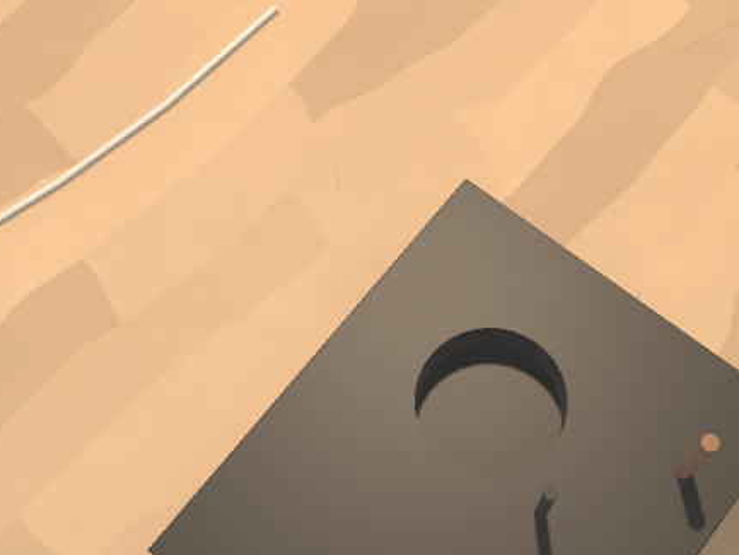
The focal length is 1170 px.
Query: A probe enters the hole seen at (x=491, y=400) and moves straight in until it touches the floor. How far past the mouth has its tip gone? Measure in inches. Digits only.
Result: 0.7
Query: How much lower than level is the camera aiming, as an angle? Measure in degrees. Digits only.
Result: 68
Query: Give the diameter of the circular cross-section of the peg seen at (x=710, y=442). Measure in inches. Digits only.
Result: 0.2
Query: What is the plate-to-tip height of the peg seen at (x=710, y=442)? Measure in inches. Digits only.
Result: 1.5
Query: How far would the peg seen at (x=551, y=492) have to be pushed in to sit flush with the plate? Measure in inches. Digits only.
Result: 1.4
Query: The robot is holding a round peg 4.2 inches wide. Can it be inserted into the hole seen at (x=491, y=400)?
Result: nope
